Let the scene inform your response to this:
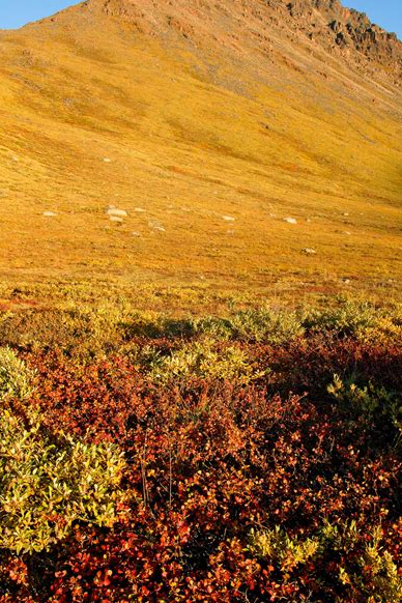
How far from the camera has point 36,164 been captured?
5735 cm

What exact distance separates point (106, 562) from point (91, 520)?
0.62 m

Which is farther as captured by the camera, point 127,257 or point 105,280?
point 127,257

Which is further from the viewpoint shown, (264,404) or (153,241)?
(153,241)

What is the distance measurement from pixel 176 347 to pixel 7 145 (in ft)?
207

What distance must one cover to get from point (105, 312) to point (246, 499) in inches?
364

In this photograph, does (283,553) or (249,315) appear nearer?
(283,553)

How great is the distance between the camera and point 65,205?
1728 inches

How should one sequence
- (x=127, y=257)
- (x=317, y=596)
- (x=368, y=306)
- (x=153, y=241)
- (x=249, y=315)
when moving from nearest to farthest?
(x=317, y=596) → (x=249, y=315) → (x=368, y=306) → (x=127, y=257) → (x=153, y=241)

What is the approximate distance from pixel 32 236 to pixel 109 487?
97.6ft

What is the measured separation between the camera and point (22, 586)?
170 inches

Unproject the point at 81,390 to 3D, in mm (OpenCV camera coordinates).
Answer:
(-2342, 1726, 8019)

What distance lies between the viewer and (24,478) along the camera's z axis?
5104 millimetres

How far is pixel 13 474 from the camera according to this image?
532cm

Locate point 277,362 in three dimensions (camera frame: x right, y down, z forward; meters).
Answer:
(1.80, 1.42, 9.60)

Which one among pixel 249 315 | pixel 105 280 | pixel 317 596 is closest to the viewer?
pixel 317 596

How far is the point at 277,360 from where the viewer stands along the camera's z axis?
973 centimetres

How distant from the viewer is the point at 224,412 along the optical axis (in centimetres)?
727

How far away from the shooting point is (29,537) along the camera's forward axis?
466 centimetres

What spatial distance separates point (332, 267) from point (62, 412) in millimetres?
26161

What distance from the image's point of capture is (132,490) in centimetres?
552

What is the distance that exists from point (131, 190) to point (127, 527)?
53629mm

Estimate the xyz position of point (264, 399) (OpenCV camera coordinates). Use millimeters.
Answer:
(1206, 1840, 7701)
